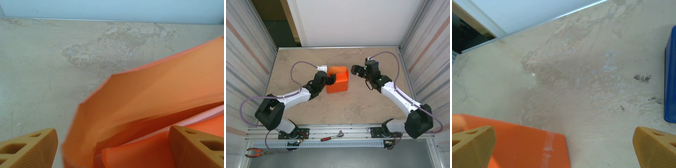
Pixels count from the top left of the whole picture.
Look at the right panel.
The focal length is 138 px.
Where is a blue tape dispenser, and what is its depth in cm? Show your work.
Position in the image: (670, 84)
Edge pixels: (669, 36), (669, 122)
Size in pixels = 122 - 36 = 86 px
Real size ≈ 14.7 cm
Depth = focal length · real size / size in pixels = 138 · 14.7 / 86 = 23.6 cm
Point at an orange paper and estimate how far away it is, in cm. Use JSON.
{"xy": [515, 147], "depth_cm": 16.2}
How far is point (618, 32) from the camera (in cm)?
34.7
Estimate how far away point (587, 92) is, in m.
0.316
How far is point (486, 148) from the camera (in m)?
0.086
